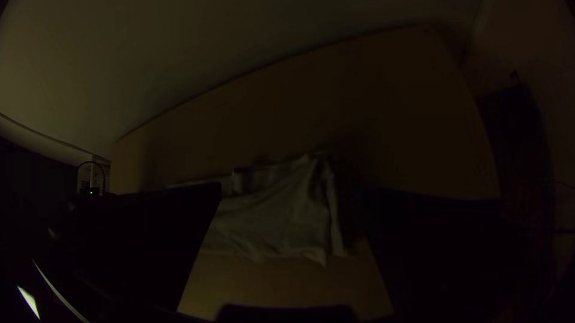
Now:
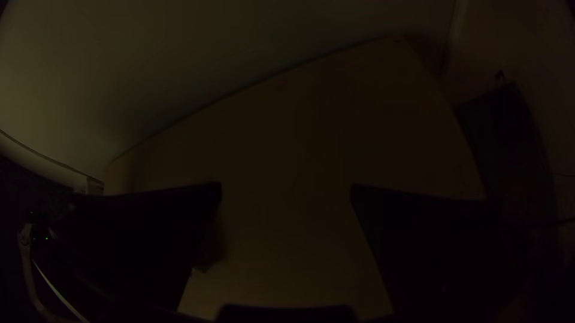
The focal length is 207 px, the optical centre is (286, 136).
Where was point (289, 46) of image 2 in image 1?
[318, 24]
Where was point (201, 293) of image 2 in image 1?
[215, 279]
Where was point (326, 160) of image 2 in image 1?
[356, 145]
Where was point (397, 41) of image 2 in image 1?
[427, 31]
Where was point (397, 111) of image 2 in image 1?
[427, 102]
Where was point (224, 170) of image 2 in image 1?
[245, 150]
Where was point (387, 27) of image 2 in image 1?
[416, 16]
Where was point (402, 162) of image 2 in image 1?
[430, 153]
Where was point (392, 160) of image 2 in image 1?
[420, 151]
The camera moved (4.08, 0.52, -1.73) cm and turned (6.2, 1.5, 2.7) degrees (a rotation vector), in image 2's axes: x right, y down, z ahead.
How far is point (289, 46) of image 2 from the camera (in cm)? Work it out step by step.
Same point in image 1: (318, 24)
Lens distortion: too large to triangulate
Depth: about 43.2 cm
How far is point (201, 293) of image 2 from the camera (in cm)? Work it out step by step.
Same point in image 1: (215, 279)
Lens distortion: too large to triangulate
Depth: about 32.4 cm
